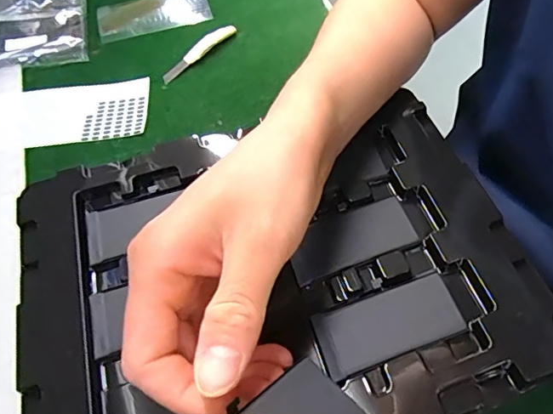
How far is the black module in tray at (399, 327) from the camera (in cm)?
25.9
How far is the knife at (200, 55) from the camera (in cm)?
44.8
